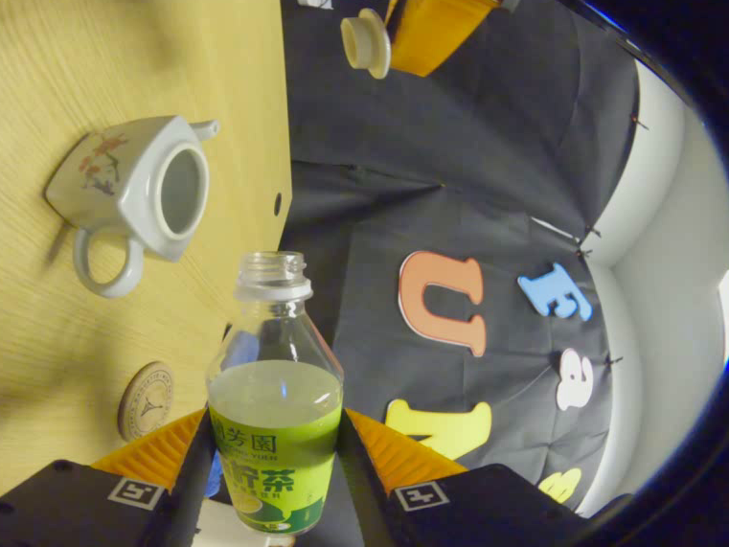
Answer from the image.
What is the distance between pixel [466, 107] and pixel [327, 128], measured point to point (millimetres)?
roughly 507 millimetres
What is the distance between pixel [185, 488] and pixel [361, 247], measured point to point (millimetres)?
roughly 834 millimetres
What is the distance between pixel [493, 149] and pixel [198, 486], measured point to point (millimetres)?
roughly 1245 millimetres
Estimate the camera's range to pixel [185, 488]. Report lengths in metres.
Close to 0.060 metres.
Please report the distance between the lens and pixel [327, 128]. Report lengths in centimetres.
Roughly 90.5 centimetres.
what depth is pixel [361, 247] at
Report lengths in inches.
34.6 inches.
